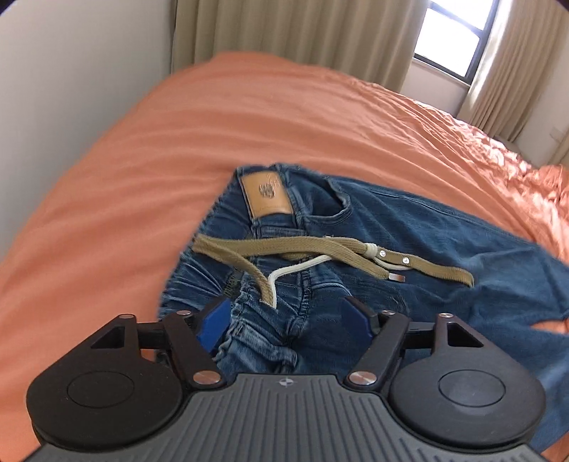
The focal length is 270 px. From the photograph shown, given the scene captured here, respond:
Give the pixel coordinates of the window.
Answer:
(459, 39)

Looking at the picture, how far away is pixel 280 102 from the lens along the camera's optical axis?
1.751 feet

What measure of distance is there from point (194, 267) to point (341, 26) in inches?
64.20

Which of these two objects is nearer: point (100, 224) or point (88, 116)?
point (100, 224)

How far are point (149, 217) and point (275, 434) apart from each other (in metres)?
0.274

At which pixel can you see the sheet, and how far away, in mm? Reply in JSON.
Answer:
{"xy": [249, 117], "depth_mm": 452}

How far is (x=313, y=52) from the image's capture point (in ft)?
4.300

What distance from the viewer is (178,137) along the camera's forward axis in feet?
1.241

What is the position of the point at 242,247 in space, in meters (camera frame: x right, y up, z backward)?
(-0.040, -0.009, -0.243)

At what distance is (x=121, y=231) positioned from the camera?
24.5cm

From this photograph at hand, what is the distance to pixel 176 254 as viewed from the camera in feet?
0.799

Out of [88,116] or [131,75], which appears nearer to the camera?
[88,116]

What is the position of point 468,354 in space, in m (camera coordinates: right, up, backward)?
(0.056, -0.035, -0.061)

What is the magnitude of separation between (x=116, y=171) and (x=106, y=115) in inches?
37.54

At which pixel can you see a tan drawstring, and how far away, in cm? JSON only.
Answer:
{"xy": [320, 251], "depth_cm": 25.9}

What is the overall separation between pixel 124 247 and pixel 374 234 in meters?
0.289

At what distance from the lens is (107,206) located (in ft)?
0.856

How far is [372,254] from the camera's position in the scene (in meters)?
0.279

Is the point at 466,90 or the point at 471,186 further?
the point at 466,90

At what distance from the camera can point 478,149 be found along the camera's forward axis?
76.5 centimetres
